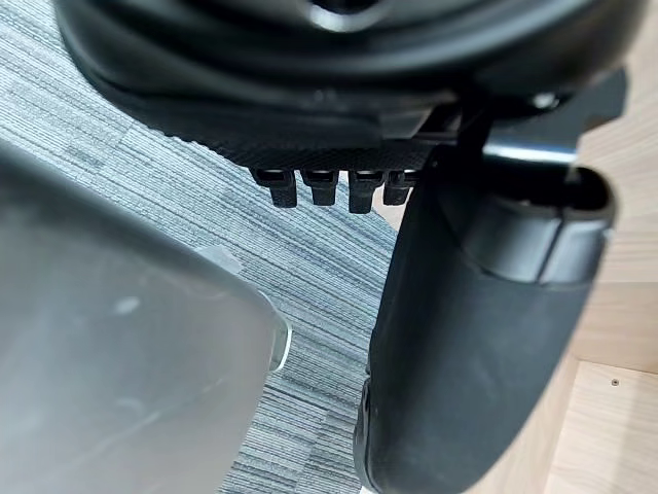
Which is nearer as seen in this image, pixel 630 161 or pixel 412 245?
pixel 412 245

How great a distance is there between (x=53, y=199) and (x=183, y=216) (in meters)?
0.460

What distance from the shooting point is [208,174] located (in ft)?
1.630

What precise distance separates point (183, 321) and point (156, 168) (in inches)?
18.66

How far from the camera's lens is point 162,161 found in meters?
0.472

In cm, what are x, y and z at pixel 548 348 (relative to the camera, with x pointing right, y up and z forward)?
(3.4, -1.5, 5.2)

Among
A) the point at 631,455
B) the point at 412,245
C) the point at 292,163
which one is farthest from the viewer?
the point at 631,455

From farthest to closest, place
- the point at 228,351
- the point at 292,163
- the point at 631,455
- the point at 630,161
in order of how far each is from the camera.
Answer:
the point at 631,455 → the point at 630,161 → the point at 228,351 → the point at 292,163

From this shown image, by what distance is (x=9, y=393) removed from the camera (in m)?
0.063

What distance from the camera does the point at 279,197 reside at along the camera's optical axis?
137mm

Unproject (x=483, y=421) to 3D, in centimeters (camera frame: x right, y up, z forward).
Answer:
(2.6, -3.0, 5.8)

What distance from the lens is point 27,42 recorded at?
40.8 cm

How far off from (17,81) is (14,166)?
0.551 m

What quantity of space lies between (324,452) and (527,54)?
61.5cm

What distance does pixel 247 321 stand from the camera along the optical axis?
11.0 centimetres

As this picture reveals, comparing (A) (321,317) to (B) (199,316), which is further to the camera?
(A) (321,317)

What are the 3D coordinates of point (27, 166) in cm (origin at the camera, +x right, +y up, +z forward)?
(-8.2, 2.4, 7.8)

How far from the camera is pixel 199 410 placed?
0.099 m

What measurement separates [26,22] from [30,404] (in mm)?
623

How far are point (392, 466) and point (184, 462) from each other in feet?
0.233

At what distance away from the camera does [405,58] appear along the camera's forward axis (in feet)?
0.138

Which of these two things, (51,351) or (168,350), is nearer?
(51,351)

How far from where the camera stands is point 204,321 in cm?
9.5
